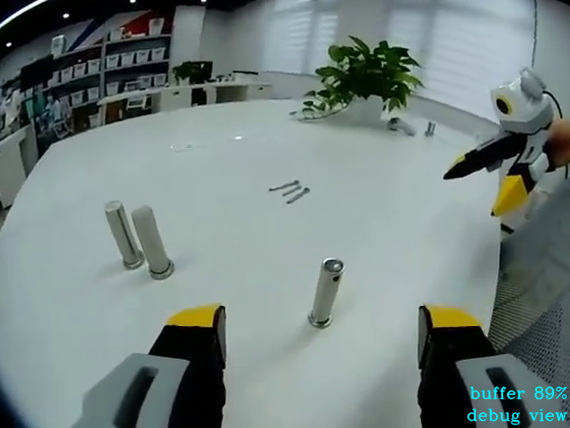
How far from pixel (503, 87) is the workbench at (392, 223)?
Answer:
234 mm
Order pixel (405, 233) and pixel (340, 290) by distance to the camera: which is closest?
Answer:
pixel (340, 290)
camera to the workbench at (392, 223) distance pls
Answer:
288 mm
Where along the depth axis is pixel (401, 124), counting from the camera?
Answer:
828 mm
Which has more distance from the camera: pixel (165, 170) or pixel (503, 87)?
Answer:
pixel (165, 170)
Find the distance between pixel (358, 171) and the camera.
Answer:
426 mm
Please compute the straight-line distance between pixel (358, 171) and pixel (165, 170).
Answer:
355 mm
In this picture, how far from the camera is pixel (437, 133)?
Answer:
1007 mm
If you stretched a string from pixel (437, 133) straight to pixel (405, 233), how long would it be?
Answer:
1072 mm
